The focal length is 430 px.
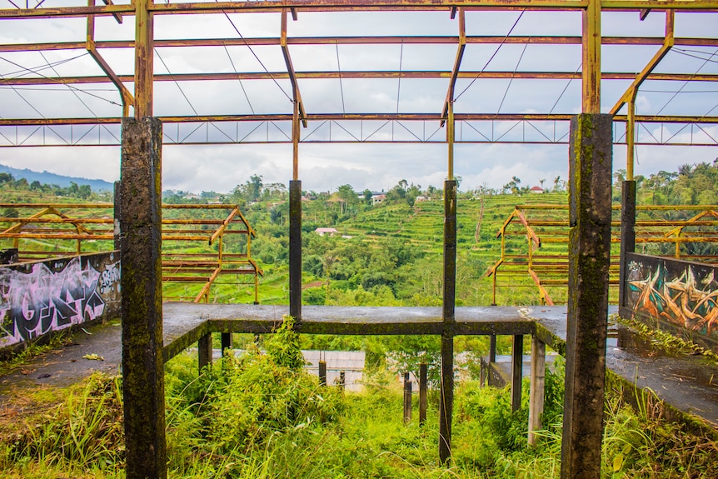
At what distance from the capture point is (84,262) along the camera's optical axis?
7.26 metres

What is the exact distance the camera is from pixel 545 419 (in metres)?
7.17

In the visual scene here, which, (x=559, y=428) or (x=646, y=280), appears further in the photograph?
(x=646, y=280)

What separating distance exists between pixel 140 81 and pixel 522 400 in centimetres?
826

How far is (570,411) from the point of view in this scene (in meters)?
3.36

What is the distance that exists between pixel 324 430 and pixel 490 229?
32940 mm

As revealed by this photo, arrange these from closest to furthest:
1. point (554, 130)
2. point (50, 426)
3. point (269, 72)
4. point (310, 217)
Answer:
point (50, 426), point (269, 72), point (554, 130), point (310, 217)

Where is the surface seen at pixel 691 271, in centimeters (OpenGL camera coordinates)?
(502, -49, -644)

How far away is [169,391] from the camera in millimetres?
5898

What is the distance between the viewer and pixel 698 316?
6273 millimetres

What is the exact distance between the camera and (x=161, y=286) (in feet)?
11.9

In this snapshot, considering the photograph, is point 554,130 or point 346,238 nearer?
point 554,130

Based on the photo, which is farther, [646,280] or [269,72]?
[269,72]

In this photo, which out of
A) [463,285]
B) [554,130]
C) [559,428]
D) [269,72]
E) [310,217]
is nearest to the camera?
[559,428]

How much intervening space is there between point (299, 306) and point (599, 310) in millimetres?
5015

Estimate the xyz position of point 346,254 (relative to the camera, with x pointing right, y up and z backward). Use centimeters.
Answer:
(-88, -109, -3095)

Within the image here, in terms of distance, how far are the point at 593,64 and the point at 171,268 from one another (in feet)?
30.9

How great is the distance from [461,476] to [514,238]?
34198mm

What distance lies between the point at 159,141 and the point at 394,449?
687 centimetres

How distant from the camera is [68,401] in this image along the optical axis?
4.38 meters

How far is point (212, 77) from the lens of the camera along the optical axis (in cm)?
918

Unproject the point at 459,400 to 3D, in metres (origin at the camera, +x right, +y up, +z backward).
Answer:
(2.66, -4.26, -11.29)

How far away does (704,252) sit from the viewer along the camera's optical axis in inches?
811
